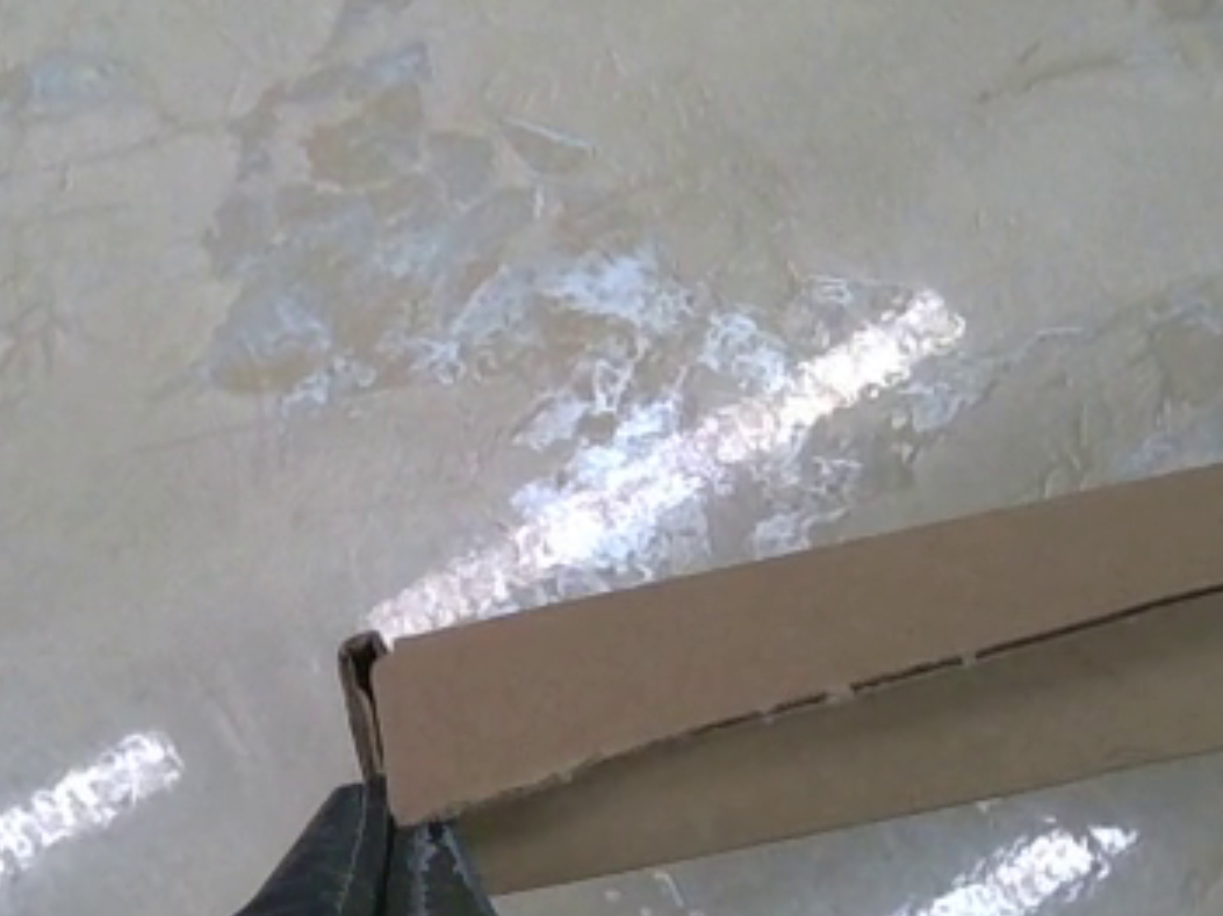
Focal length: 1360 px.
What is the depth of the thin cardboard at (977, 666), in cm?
15.3
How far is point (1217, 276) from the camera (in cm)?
29.6
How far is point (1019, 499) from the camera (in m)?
0.29
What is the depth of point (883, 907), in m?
0.28
